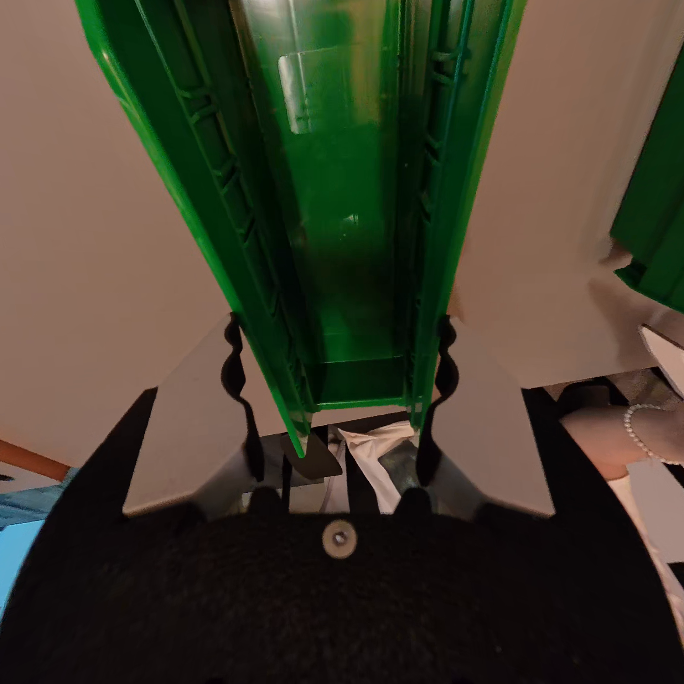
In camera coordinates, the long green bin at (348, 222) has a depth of 17.9 centimetres.
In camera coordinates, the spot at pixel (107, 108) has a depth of 17.7 centimetres.
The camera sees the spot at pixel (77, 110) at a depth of 17.6 centimetres.
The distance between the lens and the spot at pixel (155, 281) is 26.4 centimetres.
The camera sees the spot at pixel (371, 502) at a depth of 72.0 centimetres.
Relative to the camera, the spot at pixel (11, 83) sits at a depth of 16.7 centimetres.
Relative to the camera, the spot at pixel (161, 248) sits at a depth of 24.2 centimetres.
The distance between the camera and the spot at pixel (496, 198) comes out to 22.1 centimetres.
